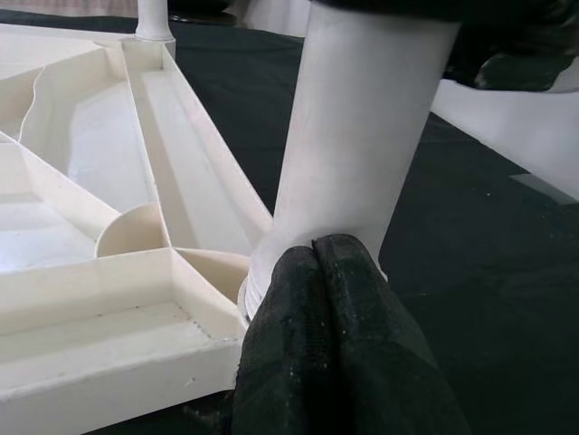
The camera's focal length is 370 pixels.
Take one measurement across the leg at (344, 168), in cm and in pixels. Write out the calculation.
Physical span: about 3.2 cm
Endpoints: (284, 154), (403, 183)
Apparent span = sqrt((403 - 284)^2 + (183 - 154)^2) = 122 px
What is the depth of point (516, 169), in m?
0.40
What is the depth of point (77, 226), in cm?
19.2
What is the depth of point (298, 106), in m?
0.09
